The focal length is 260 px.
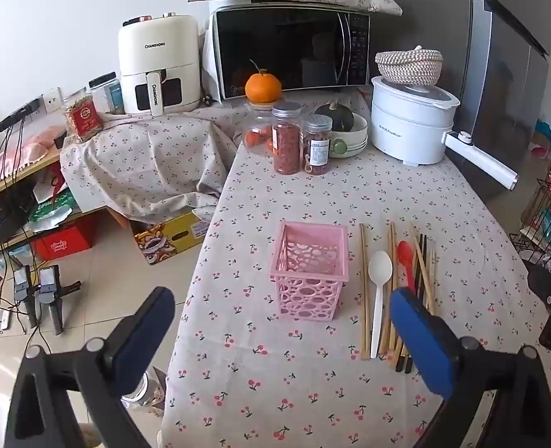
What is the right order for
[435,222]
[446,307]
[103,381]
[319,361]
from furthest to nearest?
[435,222], [446,307], [319,361], [103,381]

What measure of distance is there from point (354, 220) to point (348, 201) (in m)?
0.050

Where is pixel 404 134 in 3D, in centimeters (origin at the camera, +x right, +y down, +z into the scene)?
(29.2, -20.2, 50.6)

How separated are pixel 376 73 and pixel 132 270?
40.98 inches

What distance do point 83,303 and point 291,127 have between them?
0.821 m

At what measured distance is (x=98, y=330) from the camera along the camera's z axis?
58.3 cm

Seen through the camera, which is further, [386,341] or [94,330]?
[94,330]

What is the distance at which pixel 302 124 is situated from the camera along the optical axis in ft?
1.557

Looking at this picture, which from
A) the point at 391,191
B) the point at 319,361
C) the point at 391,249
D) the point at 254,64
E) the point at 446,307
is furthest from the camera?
the point at 254,64

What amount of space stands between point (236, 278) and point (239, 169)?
281 millimetres

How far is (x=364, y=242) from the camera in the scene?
0.390 m

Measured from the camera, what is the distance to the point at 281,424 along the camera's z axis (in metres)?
0.206

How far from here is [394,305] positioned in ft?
0.335

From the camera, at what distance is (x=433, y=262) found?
345 mm

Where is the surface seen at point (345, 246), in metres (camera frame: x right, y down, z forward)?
(0.073, 0.024, 0.260)

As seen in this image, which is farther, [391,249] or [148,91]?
[148,91]

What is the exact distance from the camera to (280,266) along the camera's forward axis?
271 mm

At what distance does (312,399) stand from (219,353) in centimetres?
12.0

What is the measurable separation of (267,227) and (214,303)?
6.33 inches

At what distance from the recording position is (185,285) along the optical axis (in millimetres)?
709

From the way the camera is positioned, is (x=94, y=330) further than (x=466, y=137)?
Yes

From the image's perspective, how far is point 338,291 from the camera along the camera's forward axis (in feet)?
0.819

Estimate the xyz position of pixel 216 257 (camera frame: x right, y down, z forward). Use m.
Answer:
(-0.090, 0.051, 0.384)
